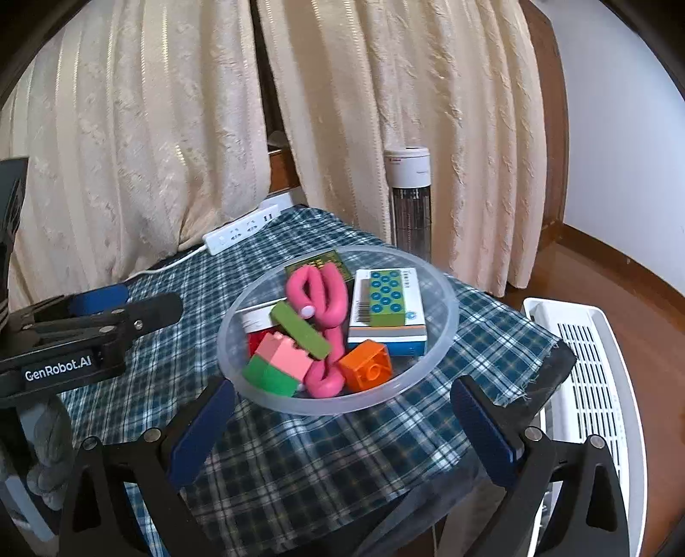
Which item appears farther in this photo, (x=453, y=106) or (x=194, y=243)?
(x=453, y=106)

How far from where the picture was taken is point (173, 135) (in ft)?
1.31

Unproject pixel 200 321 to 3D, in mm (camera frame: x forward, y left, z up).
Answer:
(313, 190, -26)

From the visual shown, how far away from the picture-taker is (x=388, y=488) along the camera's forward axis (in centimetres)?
13.1

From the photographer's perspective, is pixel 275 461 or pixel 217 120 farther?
pixel 217 120

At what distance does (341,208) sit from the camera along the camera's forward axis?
0.66 m

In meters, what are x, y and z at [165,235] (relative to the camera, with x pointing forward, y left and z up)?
(0.473, 0.396, 0.145)

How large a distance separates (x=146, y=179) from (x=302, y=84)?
419mm

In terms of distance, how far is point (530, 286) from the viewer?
131.6 cm

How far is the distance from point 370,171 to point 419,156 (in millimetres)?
135

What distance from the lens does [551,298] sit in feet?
3.95

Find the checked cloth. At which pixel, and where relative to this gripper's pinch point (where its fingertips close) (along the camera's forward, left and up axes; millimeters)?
(300, 463), offset (25, 31, -73)

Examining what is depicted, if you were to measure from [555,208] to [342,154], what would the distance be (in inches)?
81.80

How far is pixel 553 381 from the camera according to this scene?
0.16 m

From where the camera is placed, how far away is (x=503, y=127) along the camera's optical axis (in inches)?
28.94

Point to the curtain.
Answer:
(129, 129)

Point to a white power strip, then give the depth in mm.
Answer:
[244,232], 528 mm

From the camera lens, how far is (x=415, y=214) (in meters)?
0.64

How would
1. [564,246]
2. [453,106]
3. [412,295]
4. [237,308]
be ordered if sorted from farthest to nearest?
[564,246]
[453,106]
[237,308]
[412,295]

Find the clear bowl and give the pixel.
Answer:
(445, 326)

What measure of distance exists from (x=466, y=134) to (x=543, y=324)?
2.026 feet

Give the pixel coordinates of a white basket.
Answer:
[600, 386]
